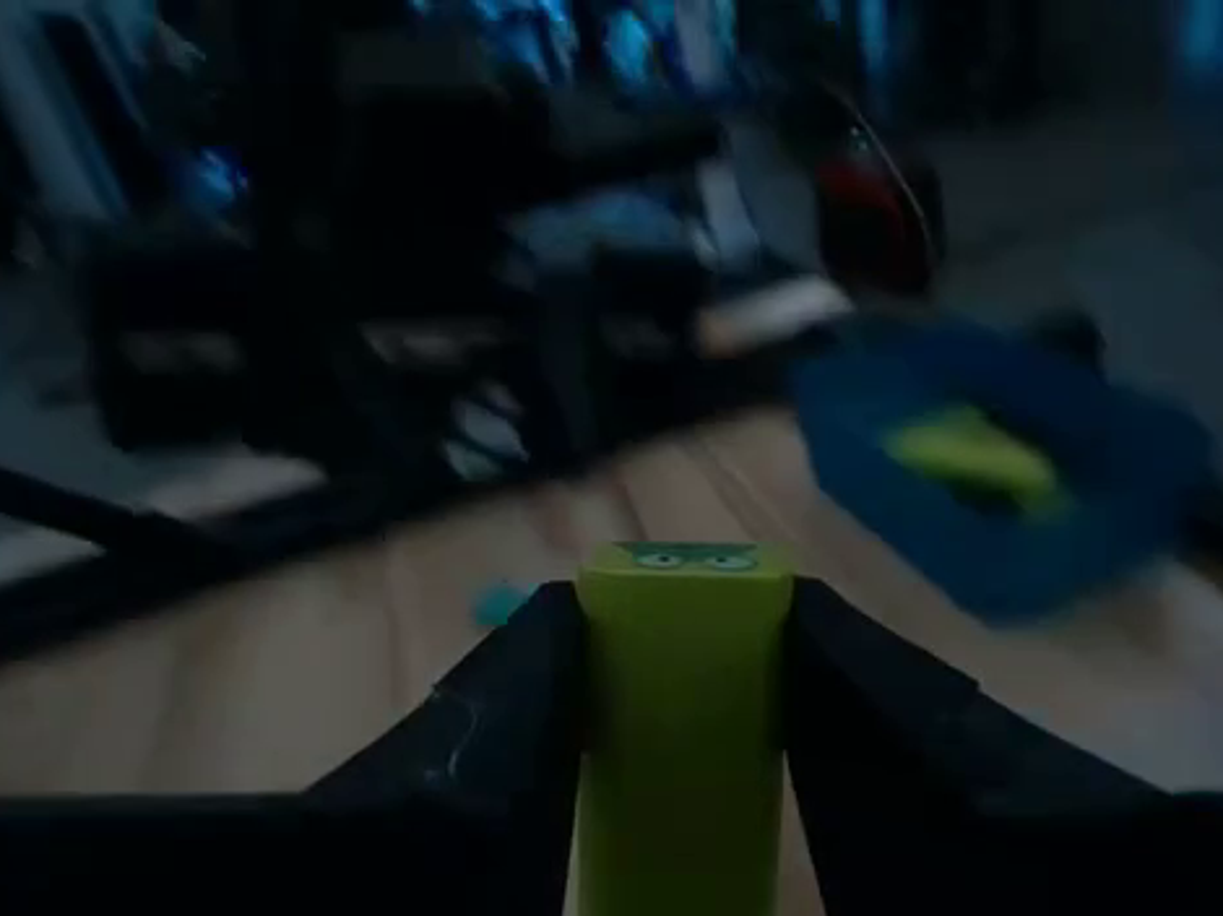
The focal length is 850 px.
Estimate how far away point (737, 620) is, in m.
0.089
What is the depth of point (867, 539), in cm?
45.7
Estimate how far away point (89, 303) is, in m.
0.219
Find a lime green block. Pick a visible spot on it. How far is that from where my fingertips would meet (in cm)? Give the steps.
Where the fingertips would meet: at (681, 617), depth ≈ 10.9 cm
Lime green block: at (680, 599), depth ≈ 8.9 cm
Ahead = object depth - fingertip depth = 8.9 - 10.9 = -2.0 cm
Right of the fingertips ≈ -0.2 cm
Down from the fingertips ≈ -0.5 cm
Distance = √(ahead² + right² + down²) = √((-2.0)² + (-0.2)² + (-0.5)²) = 2.1 cm
